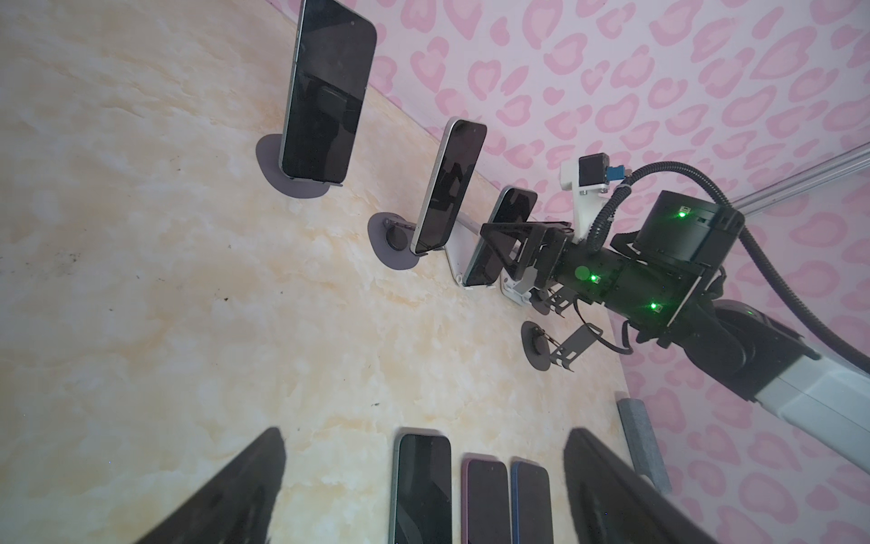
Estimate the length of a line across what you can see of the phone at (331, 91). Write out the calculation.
Real size ≈ 6.9 cm
Edges: (290, 85), (363, 96)
Apparent size = √((363 − 290)² + (96 − 85)²) = 74 px
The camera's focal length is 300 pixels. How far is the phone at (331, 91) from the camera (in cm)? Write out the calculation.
Distance from the camera = focal length × real size ÷ apparent size = 300 × 6.9 ÷ 74 = 28.0 cm
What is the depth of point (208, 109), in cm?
32.2
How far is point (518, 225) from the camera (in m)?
0.346
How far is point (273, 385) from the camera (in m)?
0.263
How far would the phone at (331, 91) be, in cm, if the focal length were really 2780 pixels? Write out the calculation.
Distance from the camera = focal length × real size ÷ apparent size = 2780 × 6.9 ÷ 74 = 259.2 cm
